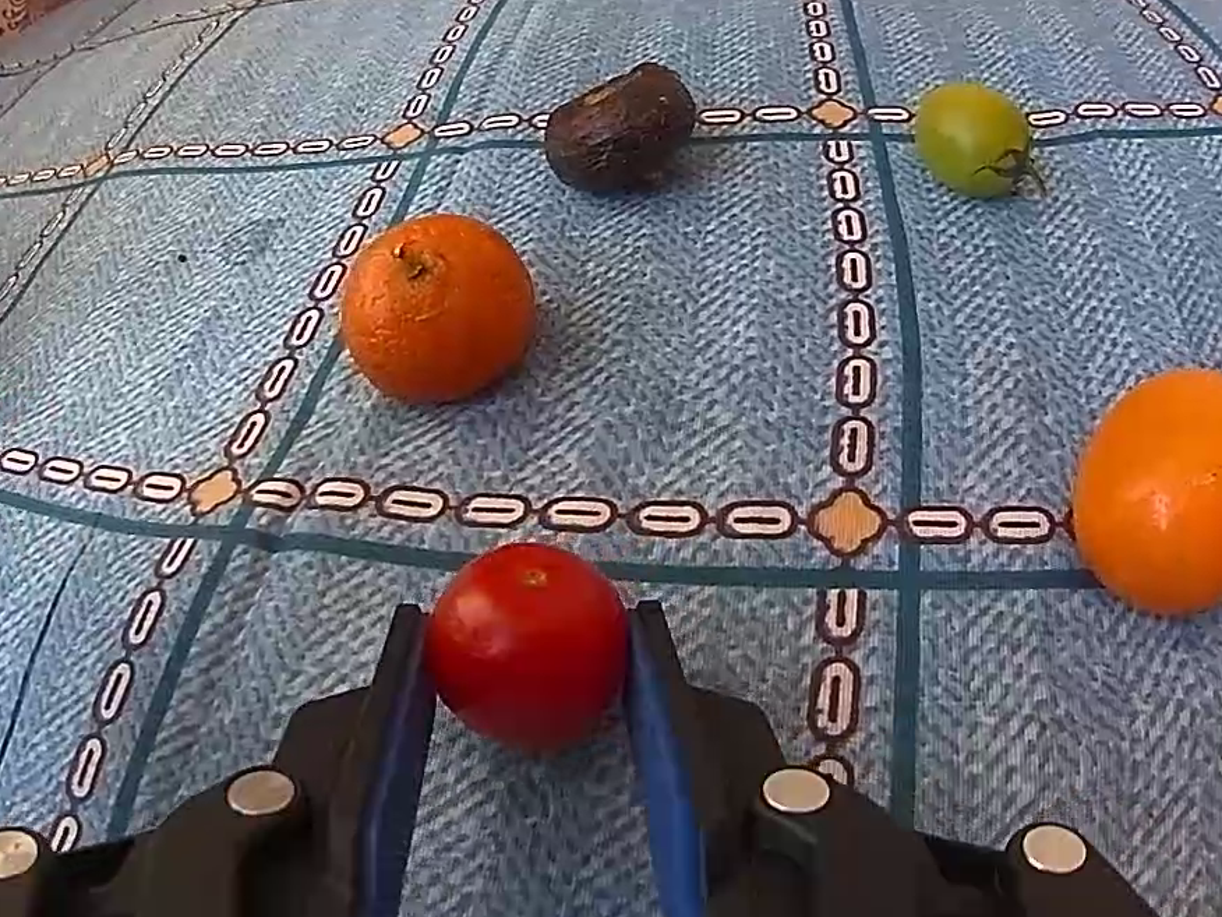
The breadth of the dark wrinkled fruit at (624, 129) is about 3.7 cm.
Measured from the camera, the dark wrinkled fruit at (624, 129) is 19.1 cm away.
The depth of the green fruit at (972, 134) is 17.1 cm.
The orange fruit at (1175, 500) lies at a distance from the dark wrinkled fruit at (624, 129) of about 14.1 cm.
